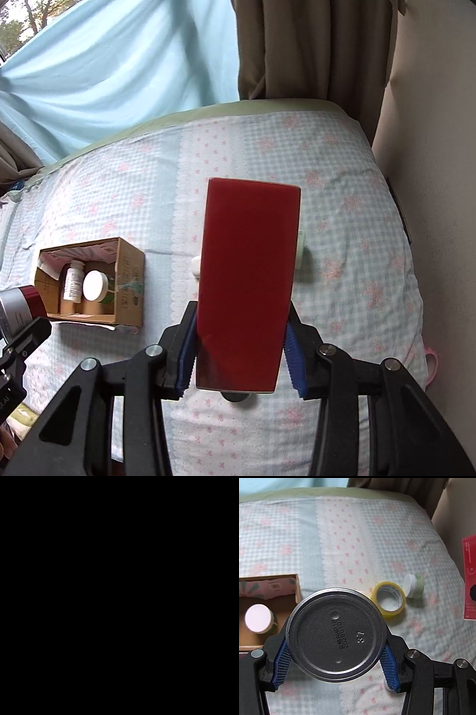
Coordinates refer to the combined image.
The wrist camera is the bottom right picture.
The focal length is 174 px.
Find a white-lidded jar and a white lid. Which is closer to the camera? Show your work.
White-lidded jar: at (258, 618), depth ≈ 36.7 cm
White lid: at (409, 586), depth ≈ 44.7 cm
Depths: 36.7 < 44.7
Answer: white-lidded jar
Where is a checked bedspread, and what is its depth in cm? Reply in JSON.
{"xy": [308, 540], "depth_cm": 55.8}
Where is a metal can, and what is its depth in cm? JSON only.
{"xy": [336, 634], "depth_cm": 8.4}
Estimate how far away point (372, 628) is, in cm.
8.6
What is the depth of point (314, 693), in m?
0.34
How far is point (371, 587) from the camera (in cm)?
49.5
